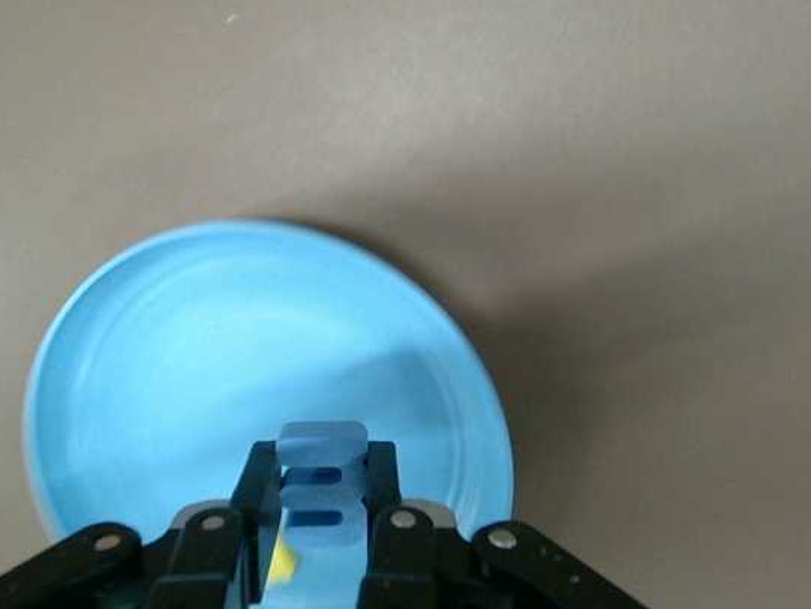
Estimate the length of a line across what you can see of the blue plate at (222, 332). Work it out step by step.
Actual size ≈ 17.9 cm
Edges: (29, 384), (486, 374)
Size in pixels = √((486 - 29)² + (384 - 374)²) = 457 px
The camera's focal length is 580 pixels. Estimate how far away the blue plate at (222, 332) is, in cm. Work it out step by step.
Distance = focal length × actual size / size in pixels = 580 × 17.9 / 457 = 22.7 cm
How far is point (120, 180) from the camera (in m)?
0.24
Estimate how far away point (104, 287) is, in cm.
22.7
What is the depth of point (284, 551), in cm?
25.3
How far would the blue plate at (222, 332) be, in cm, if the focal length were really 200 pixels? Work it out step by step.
Distance = focal length × actual size / size in pixels = 200 × 17.9 / 457 = 7.8 cm
